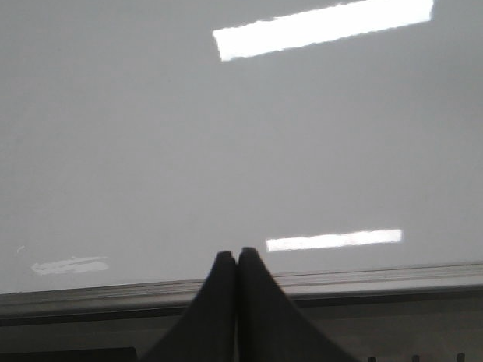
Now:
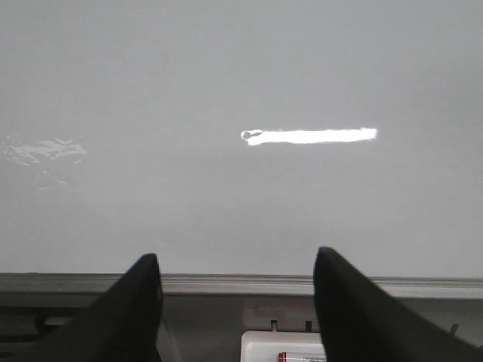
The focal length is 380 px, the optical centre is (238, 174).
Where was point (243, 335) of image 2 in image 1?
out of view
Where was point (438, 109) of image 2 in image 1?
[425, 89]
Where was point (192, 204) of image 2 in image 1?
[187, 202]
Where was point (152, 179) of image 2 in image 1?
[148, 181]
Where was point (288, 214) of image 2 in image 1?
[287, 204]
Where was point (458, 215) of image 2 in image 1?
[470, 190]
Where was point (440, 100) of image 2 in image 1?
[426, 81]
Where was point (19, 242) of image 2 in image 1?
[10, 258]
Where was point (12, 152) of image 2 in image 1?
[15, 168]
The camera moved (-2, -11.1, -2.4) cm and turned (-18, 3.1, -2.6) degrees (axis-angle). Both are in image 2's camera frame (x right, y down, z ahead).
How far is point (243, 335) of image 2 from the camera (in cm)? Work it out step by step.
Match in image 1: out of view, so can't triangulate
Depth ≈ 45.3 cm
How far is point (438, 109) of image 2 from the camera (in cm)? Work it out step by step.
Match in image 1: (425, 89)
Lens distortion: small
Without the rotation = (425, 89) rotated by (18, -3.1, 2.6) degrees = (429, -37)
Disparity in y = -37 - 109 = -146 px
Pixels from centre = -37 - 174 = -211 px
Depth = (focal length × move down - pixels from centre × move ahead) / disparity = (380 × (-11.1) - (-211) × (-2.4)) / (-146) = (-4218 - 506.4) / (-146) = -4724.4 / (-146) = 32.4 cm
